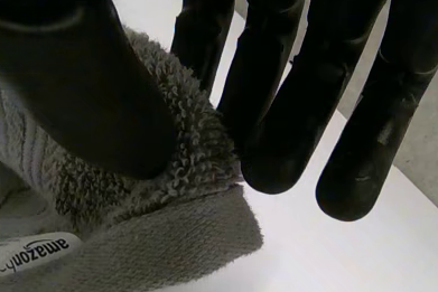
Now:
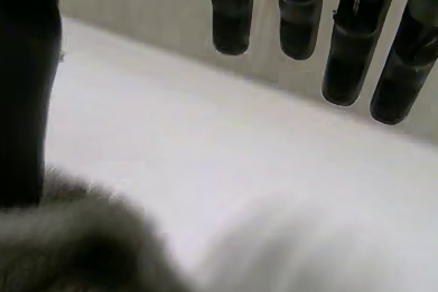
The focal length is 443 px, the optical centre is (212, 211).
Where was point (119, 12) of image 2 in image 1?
out of view
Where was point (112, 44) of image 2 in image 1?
out of view
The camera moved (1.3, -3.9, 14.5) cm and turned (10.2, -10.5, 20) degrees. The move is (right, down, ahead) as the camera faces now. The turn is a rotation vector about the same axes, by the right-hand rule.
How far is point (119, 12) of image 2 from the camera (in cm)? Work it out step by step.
Same point in image 1: out of view, so can't triangulate
Depth by eye ≈ 70.0 cm
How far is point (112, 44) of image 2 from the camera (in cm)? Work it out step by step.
Same point in image 1: out of view, so can't triangulate
Depth by eye ≈ 63.9 cm
